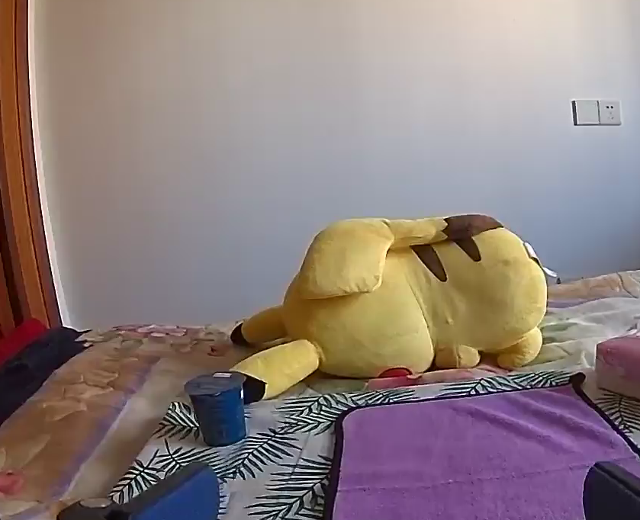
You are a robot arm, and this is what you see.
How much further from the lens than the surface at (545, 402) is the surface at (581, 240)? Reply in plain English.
Compared with the surface at (545, 402), the surface at (581, 240) is farther from the lens by 118 cm.
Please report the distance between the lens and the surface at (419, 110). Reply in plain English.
The estimated depth of the surface at (419, 110) from the camera is 175 cm.
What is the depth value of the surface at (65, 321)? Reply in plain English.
From the viewpoint of this photo, the surface at (65, 321) is 196 cm away.
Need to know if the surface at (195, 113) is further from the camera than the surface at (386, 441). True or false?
True
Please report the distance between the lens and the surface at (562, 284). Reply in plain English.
Seen from the camera, the surface at (562, 284) lies at a depth of 105 cm.
